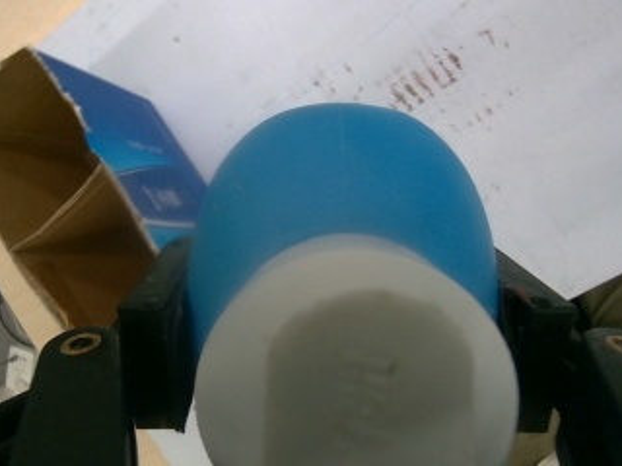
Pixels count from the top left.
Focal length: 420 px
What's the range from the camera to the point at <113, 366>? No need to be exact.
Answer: 6 centimeters
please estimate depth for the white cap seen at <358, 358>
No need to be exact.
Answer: 6 centimeters
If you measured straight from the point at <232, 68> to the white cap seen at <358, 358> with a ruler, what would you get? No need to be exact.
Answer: 40 centimeters
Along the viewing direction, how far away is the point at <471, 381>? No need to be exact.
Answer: 6 centimeters
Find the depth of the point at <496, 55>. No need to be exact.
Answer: 38 centimeters
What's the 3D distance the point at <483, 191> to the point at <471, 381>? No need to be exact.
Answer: 36 centimeters
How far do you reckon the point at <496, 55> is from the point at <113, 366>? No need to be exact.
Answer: 41 centimeters
